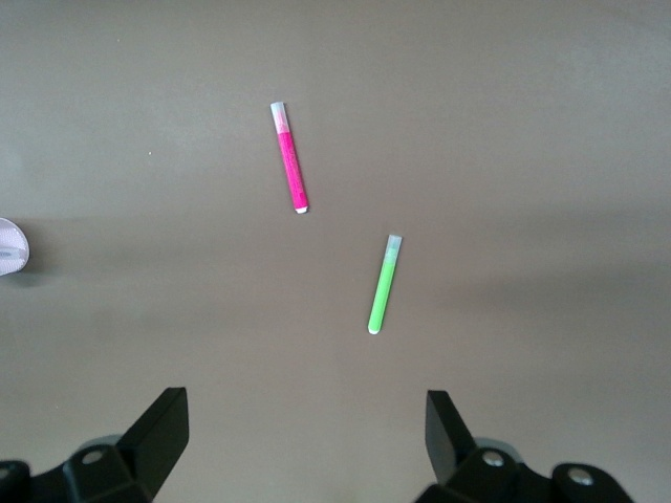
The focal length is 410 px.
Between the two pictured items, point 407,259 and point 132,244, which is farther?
point 132,244

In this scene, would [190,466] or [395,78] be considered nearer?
[395,78]

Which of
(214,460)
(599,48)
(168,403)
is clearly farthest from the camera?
(214,460)

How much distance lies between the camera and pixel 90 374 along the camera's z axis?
0.61m

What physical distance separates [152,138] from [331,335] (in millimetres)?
344

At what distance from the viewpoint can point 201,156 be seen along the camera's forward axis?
509mm

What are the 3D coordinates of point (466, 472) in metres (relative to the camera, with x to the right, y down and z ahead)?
(0.032, 0.055, 0.101)

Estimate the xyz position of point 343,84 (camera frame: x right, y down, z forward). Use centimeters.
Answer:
(0.6, -19.5, 46.8)

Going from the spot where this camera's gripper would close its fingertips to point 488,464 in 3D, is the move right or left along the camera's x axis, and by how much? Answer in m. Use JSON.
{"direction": "right", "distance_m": 0.049}

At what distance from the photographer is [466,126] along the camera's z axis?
1.517 feet

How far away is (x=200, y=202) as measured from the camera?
0.52 m

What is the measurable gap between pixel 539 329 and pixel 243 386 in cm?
40.7

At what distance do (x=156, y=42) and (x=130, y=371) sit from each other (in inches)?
17.88

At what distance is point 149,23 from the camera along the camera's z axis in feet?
1.57

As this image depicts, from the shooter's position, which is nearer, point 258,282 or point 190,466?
point 258,282

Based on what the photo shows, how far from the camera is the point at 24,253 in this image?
0.56 meters

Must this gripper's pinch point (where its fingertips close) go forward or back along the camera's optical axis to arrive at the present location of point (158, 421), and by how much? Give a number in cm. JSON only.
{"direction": "back", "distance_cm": 3.9}

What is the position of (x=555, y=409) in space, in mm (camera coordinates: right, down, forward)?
(286, 206, 530)

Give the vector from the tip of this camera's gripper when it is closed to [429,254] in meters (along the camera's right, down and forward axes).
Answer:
(0.123, -0.059, 0.339)

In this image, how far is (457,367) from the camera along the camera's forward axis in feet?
1.75

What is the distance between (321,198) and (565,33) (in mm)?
321

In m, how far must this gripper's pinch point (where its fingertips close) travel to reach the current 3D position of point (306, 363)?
0.41

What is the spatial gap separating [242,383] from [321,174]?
1.038 ft

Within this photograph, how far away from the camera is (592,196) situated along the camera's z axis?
18.23 inches

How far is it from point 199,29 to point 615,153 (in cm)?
49.8

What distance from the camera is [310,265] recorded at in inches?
20.69

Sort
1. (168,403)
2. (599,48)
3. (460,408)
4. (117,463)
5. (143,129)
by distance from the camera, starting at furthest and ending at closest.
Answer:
(460,408), (143,129), (599,48), (168,403), (117,463)
